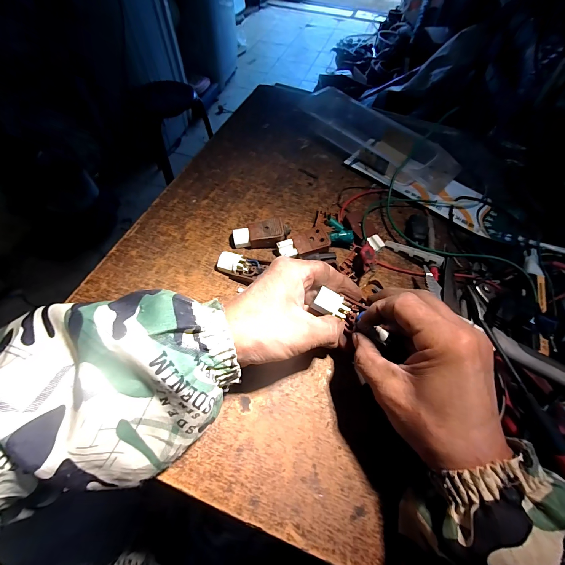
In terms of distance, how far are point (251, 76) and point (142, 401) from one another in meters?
2.85

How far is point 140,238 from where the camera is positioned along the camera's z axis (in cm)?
33.7

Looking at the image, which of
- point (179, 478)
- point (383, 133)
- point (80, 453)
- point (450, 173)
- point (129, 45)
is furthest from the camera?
point (129, 45)

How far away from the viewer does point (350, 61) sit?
2.19m

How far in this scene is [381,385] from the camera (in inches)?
7.94

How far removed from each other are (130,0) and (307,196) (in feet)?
4.87

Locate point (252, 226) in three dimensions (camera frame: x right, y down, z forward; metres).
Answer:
(-0.035, -0.066, 0.335)

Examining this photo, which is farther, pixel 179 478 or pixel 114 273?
pixel 114 273

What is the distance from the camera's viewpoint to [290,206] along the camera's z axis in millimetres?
379

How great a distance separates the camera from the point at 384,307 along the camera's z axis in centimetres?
22.0

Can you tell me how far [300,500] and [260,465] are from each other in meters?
0.04

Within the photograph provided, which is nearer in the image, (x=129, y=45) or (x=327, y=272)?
(x=327, y=272)

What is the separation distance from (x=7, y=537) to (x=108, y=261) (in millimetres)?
925

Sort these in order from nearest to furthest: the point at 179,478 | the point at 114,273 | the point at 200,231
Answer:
the point at 179,478, the point at 114,273, the point at 200,231

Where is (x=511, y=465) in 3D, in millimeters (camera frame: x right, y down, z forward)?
(131, 105, 163)

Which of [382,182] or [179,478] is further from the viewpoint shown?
[382,182]

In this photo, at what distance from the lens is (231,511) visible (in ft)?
0.71

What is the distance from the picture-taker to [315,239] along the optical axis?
32.7 centimetres

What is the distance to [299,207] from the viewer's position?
14.86 inches

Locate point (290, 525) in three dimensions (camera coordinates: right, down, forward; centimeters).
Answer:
(0.6, 18.3, 21.4)

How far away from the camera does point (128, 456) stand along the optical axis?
19.4 centimetres

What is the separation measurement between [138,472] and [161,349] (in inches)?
3.83

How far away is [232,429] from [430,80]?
1595mm
